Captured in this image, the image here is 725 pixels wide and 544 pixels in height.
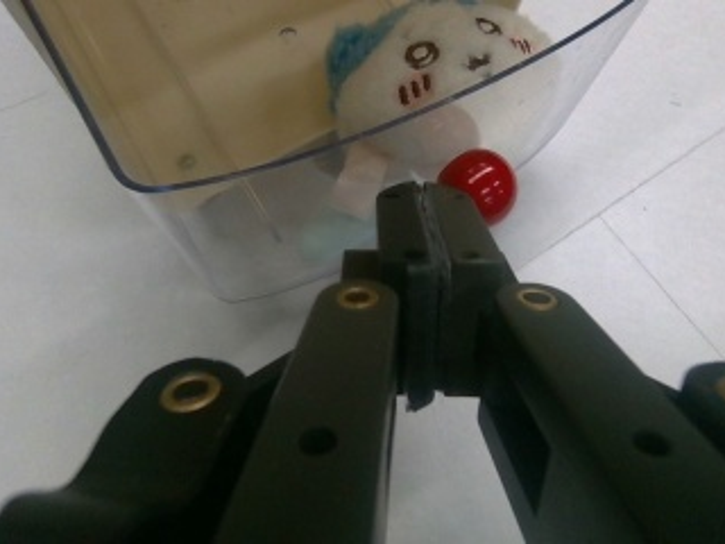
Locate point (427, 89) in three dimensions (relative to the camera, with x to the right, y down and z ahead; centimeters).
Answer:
(1.7, -4.8, 12.9)

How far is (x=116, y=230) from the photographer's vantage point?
0.518 ft

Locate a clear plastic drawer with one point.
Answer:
(186, 227)

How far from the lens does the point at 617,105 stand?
184 millimetres

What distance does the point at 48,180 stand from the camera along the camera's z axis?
0.163 m

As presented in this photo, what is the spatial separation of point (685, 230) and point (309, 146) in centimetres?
13.2

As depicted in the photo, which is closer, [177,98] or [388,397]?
[388,397]

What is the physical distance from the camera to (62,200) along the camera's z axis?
0.161m

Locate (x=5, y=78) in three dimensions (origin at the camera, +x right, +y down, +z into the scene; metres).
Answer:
(-0.124, -0.068, 0.177)

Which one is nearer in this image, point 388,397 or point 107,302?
point 388,397

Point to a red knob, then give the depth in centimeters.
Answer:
(479,184), 11.7 centimeters

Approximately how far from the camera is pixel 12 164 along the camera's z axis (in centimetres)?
16.5

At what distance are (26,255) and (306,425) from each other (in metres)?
0.139

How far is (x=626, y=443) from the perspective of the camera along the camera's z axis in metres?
0.052

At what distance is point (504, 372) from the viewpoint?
0.260 ft

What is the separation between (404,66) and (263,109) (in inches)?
1.90

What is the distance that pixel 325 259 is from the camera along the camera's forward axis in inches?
5.85

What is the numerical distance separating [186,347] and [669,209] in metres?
0.167

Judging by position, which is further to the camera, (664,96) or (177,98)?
(664,96)
